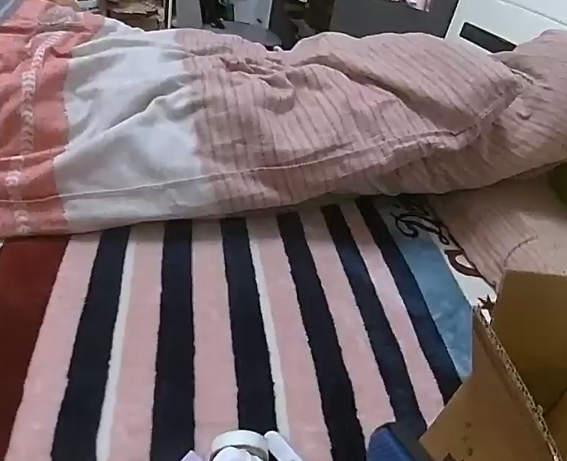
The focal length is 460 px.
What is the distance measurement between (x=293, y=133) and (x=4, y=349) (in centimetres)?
37.2

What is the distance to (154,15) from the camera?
2.302 meters

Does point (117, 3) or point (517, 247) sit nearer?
point (517, 247)

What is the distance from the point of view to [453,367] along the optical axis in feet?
1.417

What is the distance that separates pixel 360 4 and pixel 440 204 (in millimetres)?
943

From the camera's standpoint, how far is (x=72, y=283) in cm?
39.8

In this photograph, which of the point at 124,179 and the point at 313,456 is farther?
the point at 124,179

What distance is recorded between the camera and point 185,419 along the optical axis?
312 mm

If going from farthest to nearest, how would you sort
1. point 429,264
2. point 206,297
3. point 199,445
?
point 429,264, point 206,297, point 199,445

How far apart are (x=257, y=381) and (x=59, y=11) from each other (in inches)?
24.23

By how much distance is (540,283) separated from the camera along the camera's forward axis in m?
0.281

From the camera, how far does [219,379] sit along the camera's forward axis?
1.154ft

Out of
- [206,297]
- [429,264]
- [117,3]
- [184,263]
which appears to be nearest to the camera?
[206,297]

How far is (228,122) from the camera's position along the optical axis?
19.62 inches

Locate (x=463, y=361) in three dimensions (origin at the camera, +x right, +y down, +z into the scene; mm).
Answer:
(194, 127, 442)

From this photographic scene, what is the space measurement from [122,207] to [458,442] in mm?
385

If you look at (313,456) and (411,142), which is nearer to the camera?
(313,456)

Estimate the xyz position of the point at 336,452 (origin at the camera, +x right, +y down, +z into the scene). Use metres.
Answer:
(0.047, 0.165, 0.321)

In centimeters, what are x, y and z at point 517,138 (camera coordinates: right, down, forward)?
(32.5, -13.2, 56.4)

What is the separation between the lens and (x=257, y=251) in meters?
0.513

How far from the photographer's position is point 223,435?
27.7 cm

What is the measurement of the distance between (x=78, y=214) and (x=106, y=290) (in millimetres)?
99

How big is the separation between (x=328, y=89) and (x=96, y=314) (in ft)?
1.233
